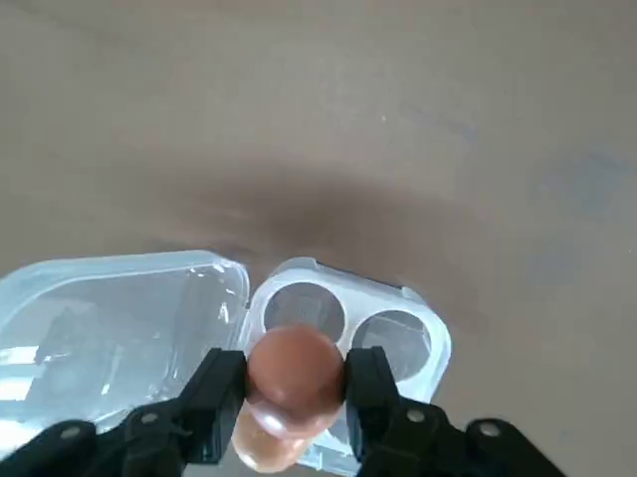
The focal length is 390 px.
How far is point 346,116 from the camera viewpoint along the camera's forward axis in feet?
0.658

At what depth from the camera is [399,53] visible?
0.194 m

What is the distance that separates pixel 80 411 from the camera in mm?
159

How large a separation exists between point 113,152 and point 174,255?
0.289ft

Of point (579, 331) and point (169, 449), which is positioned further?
point (579, 331)

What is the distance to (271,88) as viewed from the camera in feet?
0.649

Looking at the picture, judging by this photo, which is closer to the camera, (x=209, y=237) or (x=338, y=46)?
(x=338, y=46)

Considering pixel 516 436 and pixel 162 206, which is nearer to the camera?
pixel 516 436

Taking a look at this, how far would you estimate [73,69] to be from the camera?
0.196 meters

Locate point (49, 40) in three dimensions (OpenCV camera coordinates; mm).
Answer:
(-138, -103, 193)

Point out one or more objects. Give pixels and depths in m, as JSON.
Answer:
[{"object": "small tray", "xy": [393, 343], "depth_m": 0.225}]

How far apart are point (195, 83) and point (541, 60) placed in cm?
17.7

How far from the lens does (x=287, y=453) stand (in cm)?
17.0

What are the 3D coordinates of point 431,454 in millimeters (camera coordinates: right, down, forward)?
(24, 46, 83)

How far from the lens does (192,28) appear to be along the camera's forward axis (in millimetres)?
192

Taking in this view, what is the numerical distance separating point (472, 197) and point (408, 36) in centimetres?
9.0

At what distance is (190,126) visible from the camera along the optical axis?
0.664 ft

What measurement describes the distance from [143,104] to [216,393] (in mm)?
161
